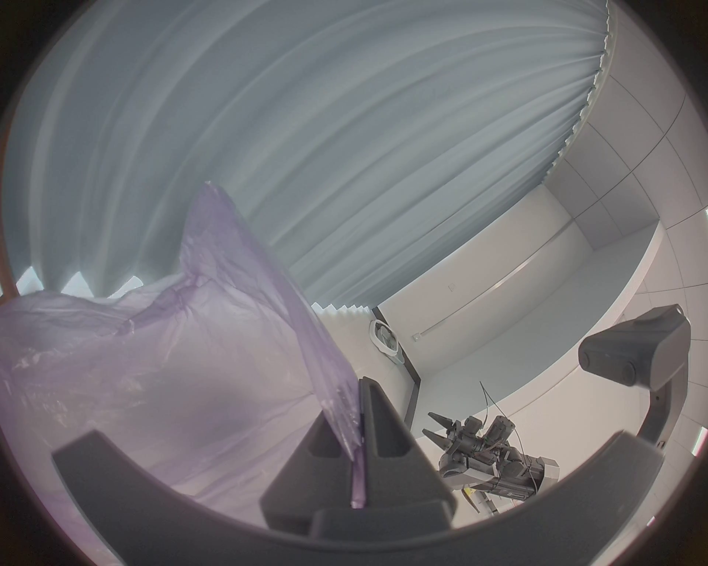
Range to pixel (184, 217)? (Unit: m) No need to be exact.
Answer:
0.35 m
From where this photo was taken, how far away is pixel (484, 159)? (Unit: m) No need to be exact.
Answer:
0.69 m
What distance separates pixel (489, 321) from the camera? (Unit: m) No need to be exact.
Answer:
1.81 m
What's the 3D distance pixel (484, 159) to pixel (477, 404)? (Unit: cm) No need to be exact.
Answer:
141 cm
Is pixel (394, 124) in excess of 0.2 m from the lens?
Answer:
yes
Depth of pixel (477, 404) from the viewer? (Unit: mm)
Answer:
974 mm
